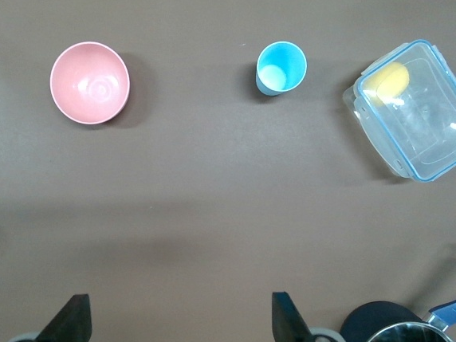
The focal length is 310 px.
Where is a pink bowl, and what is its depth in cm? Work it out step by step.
Location: (90, 81)
Endpoints: (85, 43), (94, 123)
Size in the image = √((94 - 85)² + (123 - 43)²) = 81 px
Real size ≈ 13.5 cm
Depth = focal length · real size / size in the image = 310 · 13.5 / 81 = 51.7 cm
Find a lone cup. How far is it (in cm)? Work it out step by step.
Location: (281, 68)
Endpoints: (281, 41), (281, 92)
Size in the image = 92 - 41 = 51 px
Real size ≈ 8.4 cm
Depth = focal length · real size / size in the image = 310 · 8.4 / 51 = 51.1 cm
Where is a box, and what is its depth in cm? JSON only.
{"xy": [412, 108], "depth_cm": 50.0}
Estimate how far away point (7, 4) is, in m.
0.554
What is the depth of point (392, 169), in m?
0.526
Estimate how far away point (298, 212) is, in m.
0.572
